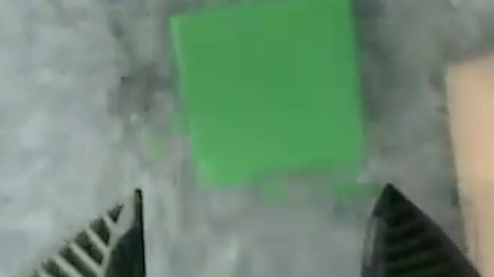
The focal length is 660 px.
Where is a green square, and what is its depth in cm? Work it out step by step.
Location: (267, 84)
Edge pixels: (182, 102), (359, 75)
Size in the image = sqrt((359 - 182)^2 + (102 - 75)^2) = 179 px
True size ≈ 3.5 cm
Distance = focal length * true size / size in the image = 660 * 3.5 / 179 = 12.9 cm
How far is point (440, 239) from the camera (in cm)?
11.0
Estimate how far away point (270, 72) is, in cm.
12.9
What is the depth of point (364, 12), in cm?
13.6
